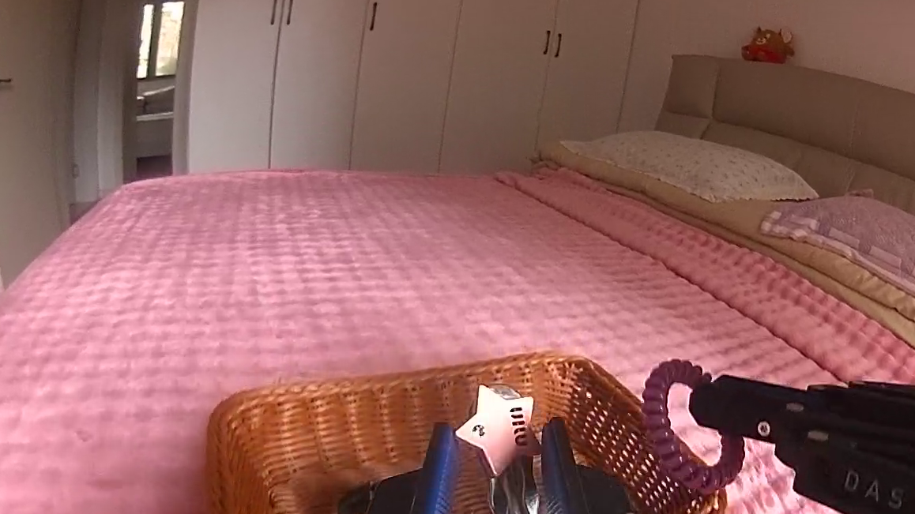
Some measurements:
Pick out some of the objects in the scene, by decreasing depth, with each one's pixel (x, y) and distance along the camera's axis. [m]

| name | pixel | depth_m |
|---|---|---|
| red plush toy | [773, 46] | 1.415 |
| patterned pillow | [708, 170] | 1.116 |

